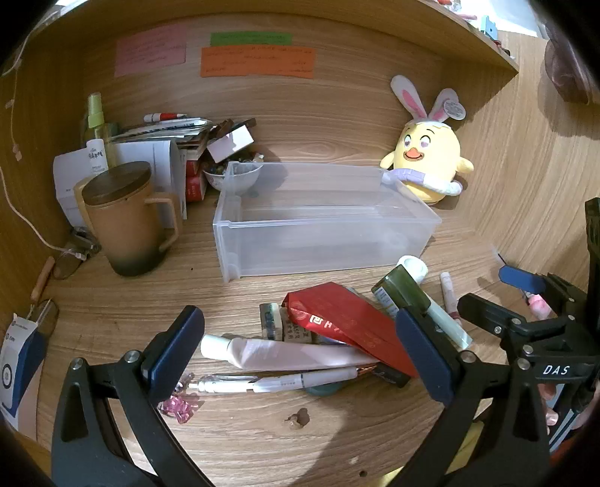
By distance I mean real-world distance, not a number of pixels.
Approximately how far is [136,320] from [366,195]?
15.33 inches

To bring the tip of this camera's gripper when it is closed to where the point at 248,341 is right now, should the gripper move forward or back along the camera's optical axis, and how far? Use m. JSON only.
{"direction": "forward", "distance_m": 0.043}

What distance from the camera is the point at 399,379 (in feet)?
0.491

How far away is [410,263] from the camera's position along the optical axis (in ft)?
0.848

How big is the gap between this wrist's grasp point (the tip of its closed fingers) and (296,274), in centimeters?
13.4

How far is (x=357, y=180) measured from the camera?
1.210 ft

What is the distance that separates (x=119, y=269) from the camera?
0.214m

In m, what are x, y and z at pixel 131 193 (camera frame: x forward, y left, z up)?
(0.179, 0.165, 0.048)

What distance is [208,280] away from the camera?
244 mm

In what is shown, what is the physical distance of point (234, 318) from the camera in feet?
0.687

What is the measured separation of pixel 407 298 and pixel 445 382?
0.148 m

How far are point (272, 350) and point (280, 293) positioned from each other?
8.2cm

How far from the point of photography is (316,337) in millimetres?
193

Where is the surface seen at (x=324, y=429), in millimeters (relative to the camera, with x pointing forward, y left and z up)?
(133, -20, -143)

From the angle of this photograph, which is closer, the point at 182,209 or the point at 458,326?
the point at 458,326

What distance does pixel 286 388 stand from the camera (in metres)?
0.141

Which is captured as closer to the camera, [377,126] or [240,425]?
[240,425]

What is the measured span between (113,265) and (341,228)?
27.3cm

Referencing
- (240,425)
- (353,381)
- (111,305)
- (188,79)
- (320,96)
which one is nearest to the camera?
(240,425)

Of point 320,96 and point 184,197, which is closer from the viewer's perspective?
point 184,197

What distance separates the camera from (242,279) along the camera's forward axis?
251 millimetres

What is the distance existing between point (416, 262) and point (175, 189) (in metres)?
0.335

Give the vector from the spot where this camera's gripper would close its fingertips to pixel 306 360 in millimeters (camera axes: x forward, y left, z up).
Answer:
(20, -5, -50)

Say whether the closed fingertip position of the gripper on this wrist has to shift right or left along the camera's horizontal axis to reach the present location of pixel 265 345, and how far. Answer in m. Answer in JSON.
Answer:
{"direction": "left", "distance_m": 0.027}

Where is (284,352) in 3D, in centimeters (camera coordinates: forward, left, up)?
(16.1, 1.2, -8.4)

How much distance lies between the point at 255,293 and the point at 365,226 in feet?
0.442

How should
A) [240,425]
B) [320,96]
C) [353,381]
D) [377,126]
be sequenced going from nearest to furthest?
[240,425] → [353,381] → [320,96] → [377,126]
